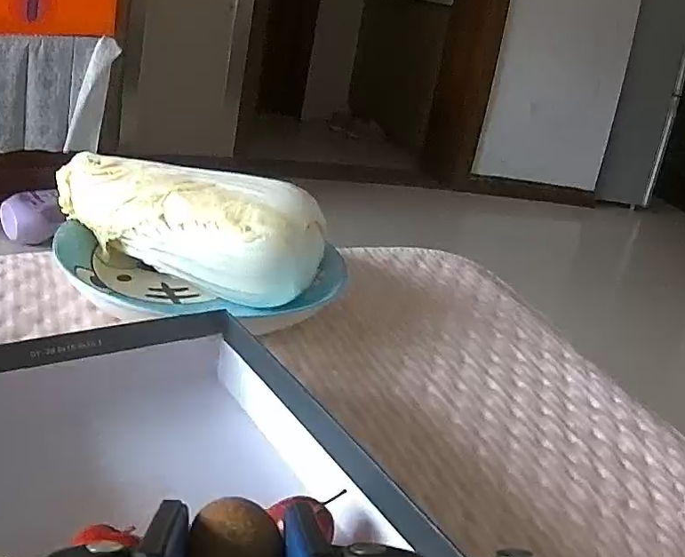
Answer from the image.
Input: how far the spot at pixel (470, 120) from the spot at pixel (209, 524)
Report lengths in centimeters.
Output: Approx. 267.3 cm
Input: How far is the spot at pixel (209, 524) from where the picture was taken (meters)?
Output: Approx. 0.130 m
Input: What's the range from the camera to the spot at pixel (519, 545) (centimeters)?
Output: Approx. 29.7 cm
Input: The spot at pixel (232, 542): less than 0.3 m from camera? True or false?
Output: True
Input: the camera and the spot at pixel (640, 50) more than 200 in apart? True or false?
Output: False
